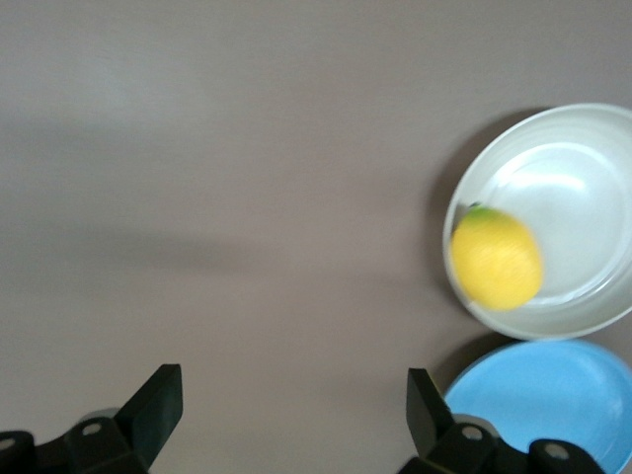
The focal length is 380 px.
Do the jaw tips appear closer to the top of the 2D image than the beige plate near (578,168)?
no
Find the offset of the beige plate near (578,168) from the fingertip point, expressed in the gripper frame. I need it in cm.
22.4 right, 10.9 up, 15.9 forward
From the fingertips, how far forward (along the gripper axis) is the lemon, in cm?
12.0
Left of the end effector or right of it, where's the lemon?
right
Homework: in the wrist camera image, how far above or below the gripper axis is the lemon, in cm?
3.8 up
